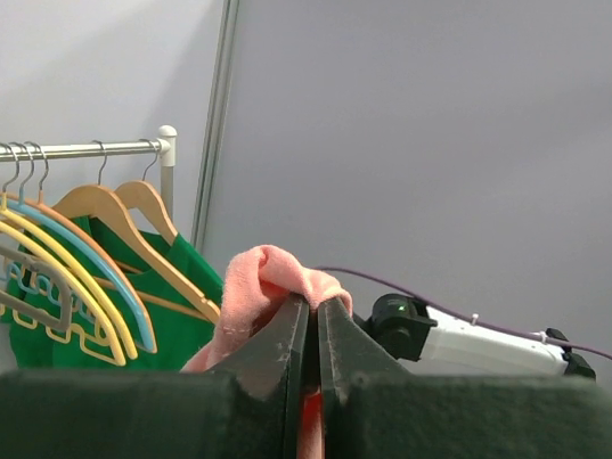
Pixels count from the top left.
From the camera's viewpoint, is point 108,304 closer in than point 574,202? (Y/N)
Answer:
Y
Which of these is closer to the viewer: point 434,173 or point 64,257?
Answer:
point 64,257
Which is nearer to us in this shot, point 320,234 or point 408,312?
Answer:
point 408,312
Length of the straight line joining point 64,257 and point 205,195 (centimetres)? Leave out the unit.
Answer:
66.4
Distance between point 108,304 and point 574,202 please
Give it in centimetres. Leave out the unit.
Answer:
76.4
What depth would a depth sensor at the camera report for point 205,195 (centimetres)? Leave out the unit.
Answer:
115.7
